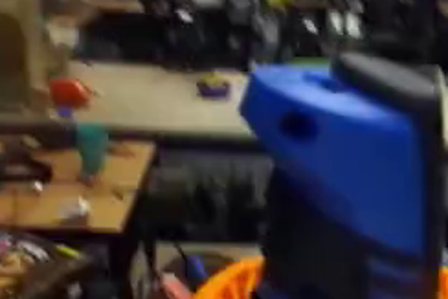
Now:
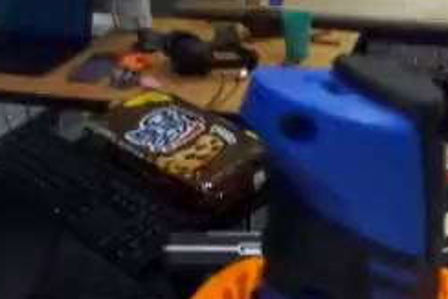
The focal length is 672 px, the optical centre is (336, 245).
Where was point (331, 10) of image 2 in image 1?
[124, 121]
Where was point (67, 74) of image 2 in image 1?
out of view
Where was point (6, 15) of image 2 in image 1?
out of view
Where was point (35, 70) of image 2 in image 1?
out of view
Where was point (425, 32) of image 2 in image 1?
[217, 142]
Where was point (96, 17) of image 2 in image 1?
out of view
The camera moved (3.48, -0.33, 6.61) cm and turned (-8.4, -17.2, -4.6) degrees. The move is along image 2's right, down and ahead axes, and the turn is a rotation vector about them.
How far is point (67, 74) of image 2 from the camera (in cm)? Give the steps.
Match in image 1: out of view, so can't triangulate
Depth by eye ≈ 158.4 cm
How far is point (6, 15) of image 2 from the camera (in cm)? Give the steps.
Match in image 1: out of view, so can't triangulate
Depth by eye ≈ 182.1 cm
